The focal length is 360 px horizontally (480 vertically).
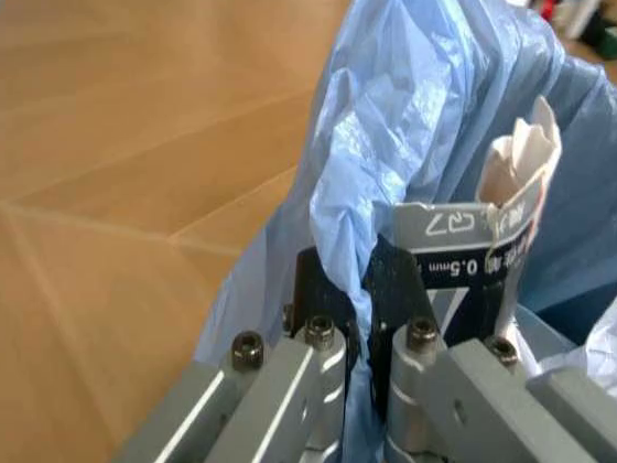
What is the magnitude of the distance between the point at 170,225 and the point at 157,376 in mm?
170

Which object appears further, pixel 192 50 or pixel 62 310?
pixel 192 50

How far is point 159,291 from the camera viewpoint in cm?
44.2

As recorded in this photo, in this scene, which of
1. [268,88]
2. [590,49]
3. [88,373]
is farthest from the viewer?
[590,49]

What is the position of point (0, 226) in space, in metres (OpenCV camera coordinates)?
(-0.372, -0.004, 0.439)

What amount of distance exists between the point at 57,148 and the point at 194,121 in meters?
0.203

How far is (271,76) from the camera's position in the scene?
2.554 feet

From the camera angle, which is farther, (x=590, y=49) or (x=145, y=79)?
(x=590, y=49)

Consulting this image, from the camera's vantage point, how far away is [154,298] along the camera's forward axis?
1.431ft

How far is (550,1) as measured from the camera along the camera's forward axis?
63.83 inches

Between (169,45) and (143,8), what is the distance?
12.6 centimetres

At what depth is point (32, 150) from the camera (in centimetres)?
51.2

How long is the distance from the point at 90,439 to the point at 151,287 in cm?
14.1

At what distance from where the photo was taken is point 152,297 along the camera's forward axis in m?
0.437

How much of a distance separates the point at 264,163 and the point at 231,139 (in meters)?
0.070

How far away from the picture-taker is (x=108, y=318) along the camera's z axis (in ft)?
1.344

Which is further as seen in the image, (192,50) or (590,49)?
(590,49)

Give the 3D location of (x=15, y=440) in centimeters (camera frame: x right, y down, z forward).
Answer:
(-26.7, 14.3, 32.9)

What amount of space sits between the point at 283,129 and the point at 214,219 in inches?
8.92

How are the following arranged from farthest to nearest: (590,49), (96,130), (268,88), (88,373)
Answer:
(590,49) → (268,88) → (96,130) → (88,373)

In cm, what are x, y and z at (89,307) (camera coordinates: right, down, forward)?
(-25.1, 6.5, 41.2)

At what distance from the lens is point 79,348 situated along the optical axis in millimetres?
385

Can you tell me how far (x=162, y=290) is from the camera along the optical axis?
0.445 meters
